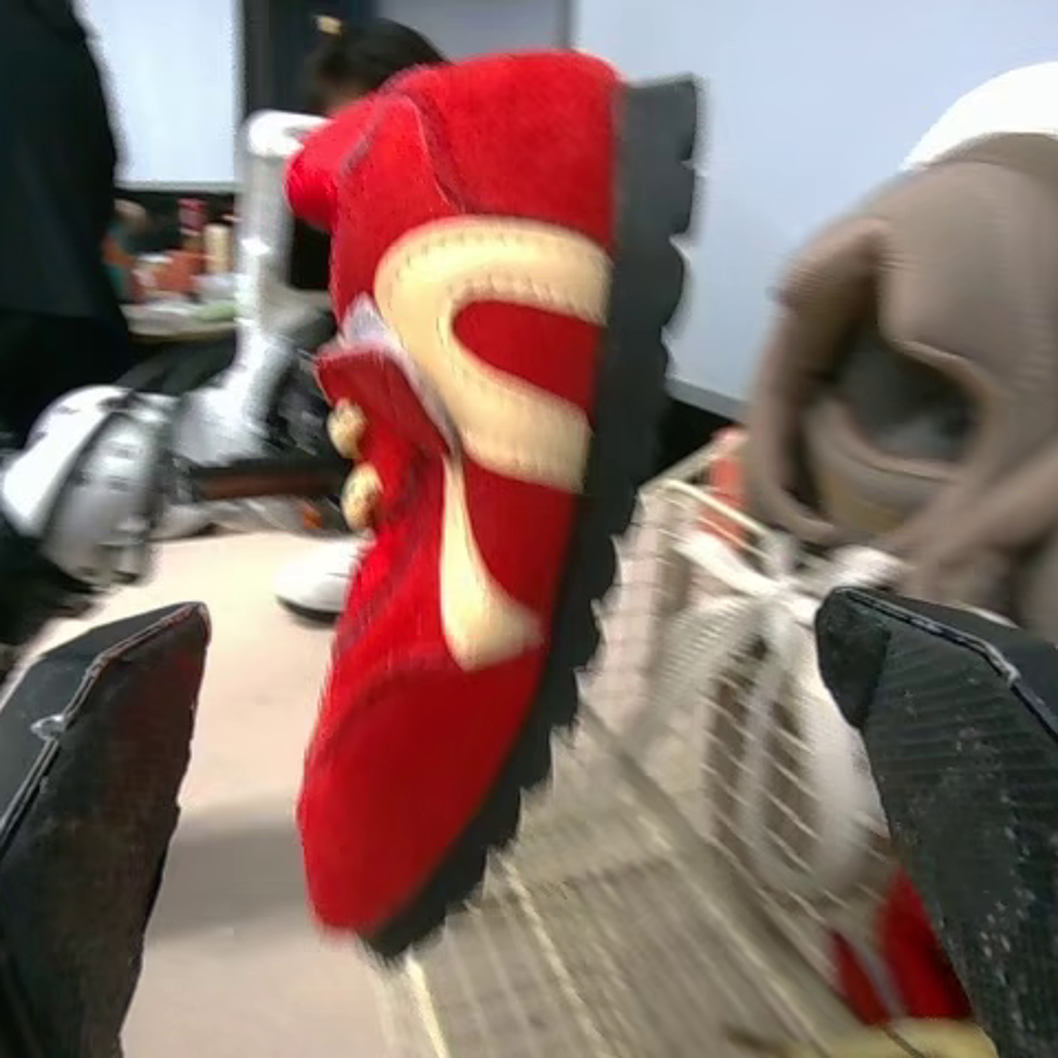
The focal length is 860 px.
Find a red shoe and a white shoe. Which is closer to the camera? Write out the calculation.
Red shoe: at (501, 199), depth ≈ 12.4 cm
White shoe: at (309, 589), depth ≈ 57.0 cm
Compare the depths: 12.4 < 57.0
Closer: red shoe
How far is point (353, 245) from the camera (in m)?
0.134
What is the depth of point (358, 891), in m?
0.153
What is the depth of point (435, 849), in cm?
14.6
